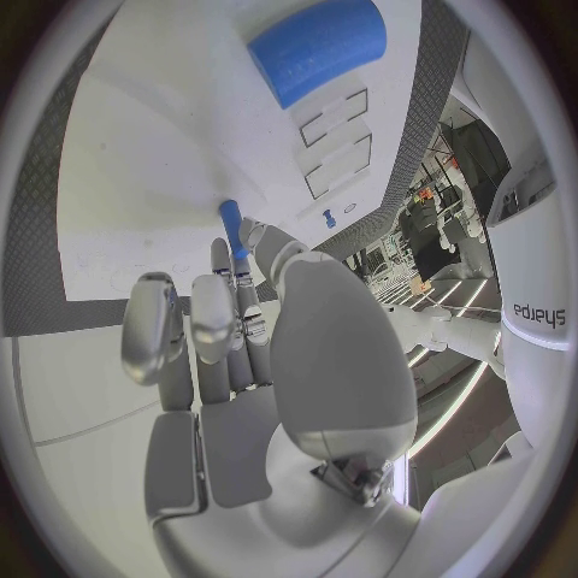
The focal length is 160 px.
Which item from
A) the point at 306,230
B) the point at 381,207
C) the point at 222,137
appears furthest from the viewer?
the point at 381,207

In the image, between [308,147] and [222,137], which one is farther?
[308,147]

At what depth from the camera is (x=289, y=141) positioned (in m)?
0.10

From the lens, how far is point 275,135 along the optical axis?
92mm

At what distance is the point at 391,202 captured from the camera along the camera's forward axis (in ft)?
1.00

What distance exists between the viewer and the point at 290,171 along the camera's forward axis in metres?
0.13

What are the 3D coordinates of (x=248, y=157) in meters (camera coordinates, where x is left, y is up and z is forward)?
(0.025, 0.075, 0.100)

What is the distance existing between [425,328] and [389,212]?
0.28 metres

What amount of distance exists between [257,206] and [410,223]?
229.7cm

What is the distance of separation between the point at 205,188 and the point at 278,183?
0.210ft

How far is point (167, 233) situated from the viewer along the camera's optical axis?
0.407 ft

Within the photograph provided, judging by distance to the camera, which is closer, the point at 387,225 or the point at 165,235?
the point at 165,235

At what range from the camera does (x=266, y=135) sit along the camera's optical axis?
90 millimetres

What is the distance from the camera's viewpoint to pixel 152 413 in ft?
2.05

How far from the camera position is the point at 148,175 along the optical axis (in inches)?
2.87

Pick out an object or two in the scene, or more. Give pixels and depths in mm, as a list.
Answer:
- peg (230, 225): 123 mm

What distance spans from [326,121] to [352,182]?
10.2 centimetres

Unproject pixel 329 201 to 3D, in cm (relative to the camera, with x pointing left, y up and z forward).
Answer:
(-5.9, 9.2, 19.8)
